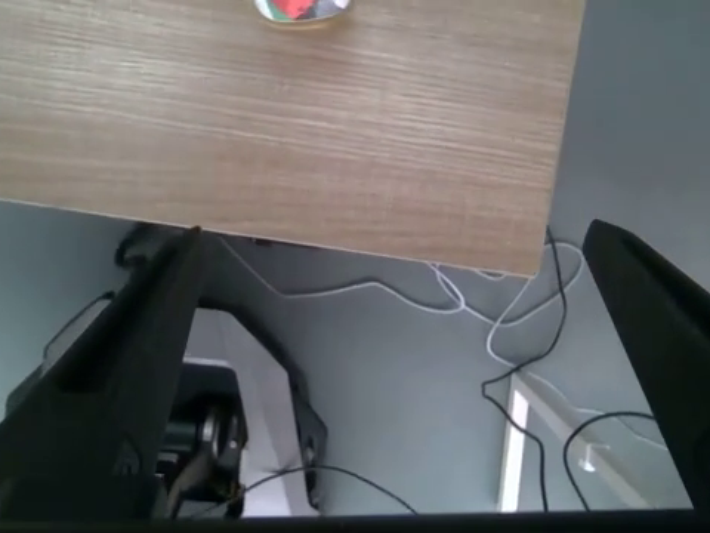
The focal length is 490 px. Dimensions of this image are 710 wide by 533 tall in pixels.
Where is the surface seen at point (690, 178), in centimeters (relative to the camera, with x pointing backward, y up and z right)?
(-99.3, 18.2, 69.1)

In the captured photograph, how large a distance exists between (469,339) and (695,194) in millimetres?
555

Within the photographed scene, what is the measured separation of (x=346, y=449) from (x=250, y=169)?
0.857 meters

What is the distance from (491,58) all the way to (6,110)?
1.009ft

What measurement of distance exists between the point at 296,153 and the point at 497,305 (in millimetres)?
801

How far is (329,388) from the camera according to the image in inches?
40.59

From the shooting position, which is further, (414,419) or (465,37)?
(414,419)

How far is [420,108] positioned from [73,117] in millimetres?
219

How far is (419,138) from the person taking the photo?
298mm

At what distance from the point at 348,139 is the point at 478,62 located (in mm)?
92

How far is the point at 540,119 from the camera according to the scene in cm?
29.6

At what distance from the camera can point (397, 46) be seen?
295mm

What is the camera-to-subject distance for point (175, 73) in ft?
0.984

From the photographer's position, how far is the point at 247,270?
1034 mm

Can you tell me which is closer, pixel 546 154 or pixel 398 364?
pixel 546 154

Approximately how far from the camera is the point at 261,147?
0.300 meters

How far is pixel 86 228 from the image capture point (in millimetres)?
1027

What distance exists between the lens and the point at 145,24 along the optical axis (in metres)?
0.299

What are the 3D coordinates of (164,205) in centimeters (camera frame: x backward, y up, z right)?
(-30.5, 3.9, -12.0)

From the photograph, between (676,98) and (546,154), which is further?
(676,98)

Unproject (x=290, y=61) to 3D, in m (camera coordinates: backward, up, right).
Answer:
(-0.297, 0.126, -0.040)
